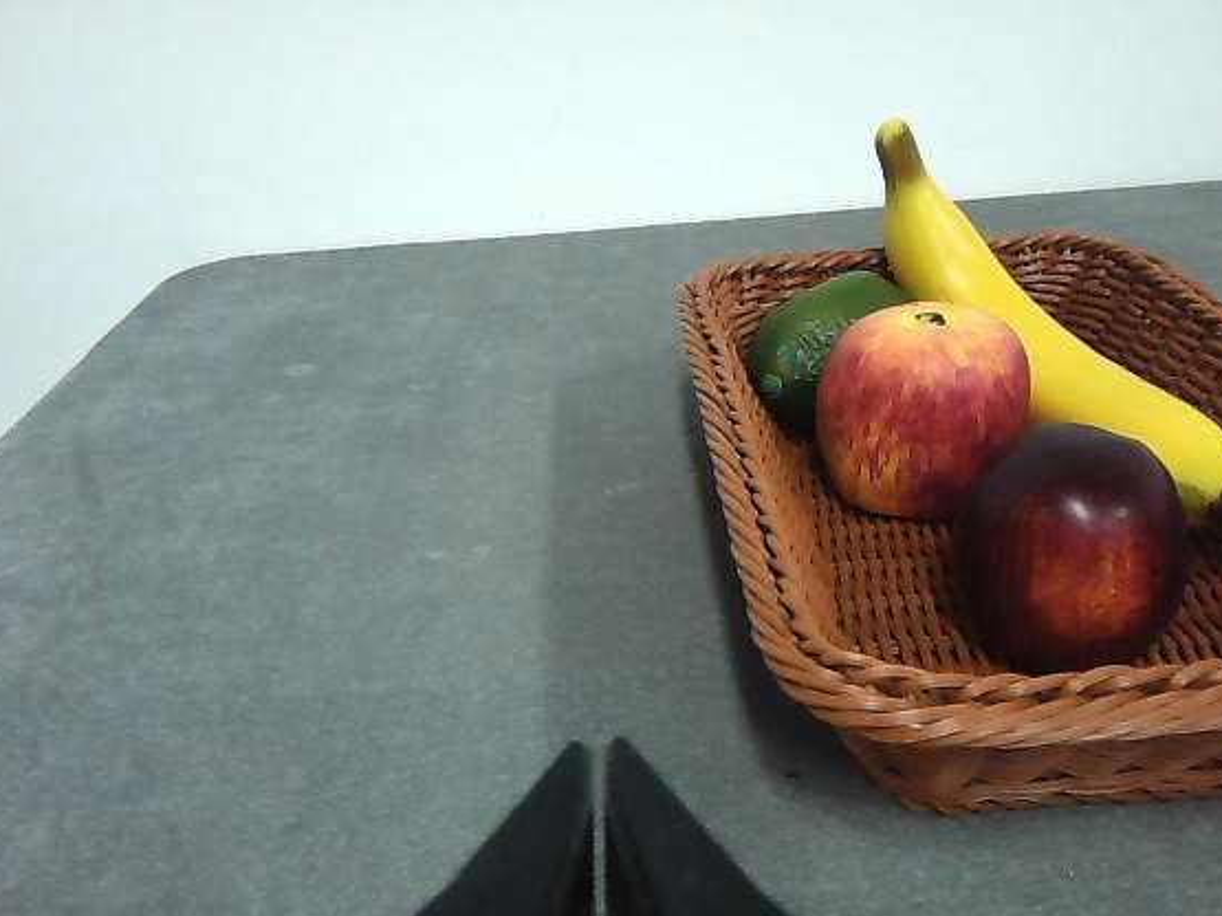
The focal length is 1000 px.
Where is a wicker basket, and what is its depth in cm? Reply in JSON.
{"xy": [850, 589], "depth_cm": 32.1}
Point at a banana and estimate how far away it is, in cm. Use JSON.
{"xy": [943, 258], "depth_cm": 39.1}
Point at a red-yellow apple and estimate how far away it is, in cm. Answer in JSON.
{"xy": [923, 390], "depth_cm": 31.6}
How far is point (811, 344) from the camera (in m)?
0.38
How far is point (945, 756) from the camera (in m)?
0.23
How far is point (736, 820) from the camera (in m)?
0.26
